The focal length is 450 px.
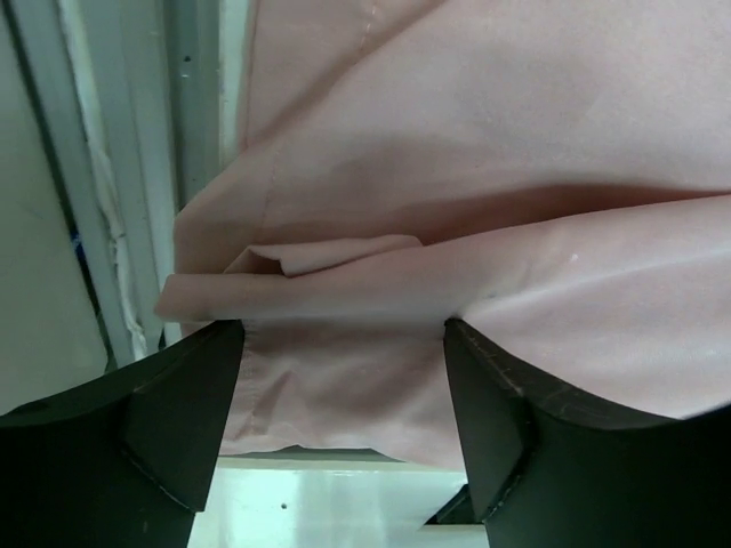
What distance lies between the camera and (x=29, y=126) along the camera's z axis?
145 millimetres

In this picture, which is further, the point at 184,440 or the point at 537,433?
the point at 184,440

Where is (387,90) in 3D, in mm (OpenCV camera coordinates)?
(7, -46, 106)

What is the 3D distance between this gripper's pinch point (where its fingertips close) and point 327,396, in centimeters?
3.5

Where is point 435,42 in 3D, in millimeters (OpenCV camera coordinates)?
(17, -54, 100)

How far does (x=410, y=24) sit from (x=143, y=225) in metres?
0.13

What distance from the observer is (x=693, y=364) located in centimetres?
17.7

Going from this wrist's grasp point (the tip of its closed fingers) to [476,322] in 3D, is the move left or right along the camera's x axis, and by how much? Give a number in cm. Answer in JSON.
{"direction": "right", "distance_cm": 4.5}

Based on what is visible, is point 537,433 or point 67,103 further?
point 67,103

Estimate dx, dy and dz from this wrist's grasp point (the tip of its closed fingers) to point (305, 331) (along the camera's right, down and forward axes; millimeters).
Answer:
(-13, 1, 2)

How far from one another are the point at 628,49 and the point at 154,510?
5.75 inches

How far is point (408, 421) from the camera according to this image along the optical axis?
174 millimetres

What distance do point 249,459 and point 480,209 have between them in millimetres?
182

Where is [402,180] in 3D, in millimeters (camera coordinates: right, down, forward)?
(12, -28, 124)

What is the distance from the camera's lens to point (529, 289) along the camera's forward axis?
13.4cm

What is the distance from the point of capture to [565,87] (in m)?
0.11

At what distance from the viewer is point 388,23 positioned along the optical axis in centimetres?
9.9

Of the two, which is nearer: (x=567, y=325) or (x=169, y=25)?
(x=169, y=25)

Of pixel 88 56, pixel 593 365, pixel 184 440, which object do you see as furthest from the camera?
pixel 593 365

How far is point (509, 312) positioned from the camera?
0.489 feet

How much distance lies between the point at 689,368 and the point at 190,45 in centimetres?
21.1

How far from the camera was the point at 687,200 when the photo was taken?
13.3 cm

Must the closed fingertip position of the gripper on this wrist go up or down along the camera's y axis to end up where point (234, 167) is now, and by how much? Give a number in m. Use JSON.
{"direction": "up", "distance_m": 0.047}

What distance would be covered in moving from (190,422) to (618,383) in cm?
16.7

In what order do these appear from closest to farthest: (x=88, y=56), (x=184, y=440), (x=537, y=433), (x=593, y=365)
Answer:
(x=537, y=433)
(x=184, y=440)
(x=88, y=56)
(x=593, y=365)

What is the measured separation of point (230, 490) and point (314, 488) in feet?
0.17

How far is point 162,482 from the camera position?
3.57 inches
